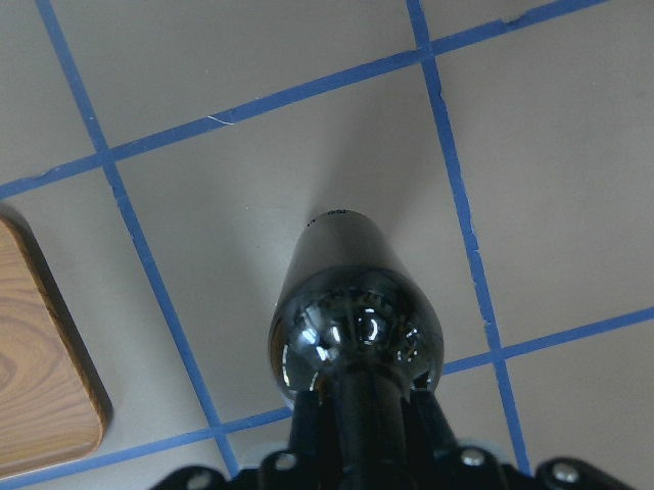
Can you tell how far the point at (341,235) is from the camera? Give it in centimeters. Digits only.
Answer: 26.7
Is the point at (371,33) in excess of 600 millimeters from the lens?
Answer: no
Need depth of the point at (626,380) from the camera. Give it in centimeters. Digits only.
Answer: 38.9
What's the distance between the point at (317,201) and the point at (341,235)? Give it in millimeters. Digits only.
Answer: 95
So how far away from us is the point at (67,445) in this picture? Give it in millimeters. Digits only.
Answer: 409
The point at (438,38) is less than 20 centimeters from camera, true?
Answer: no
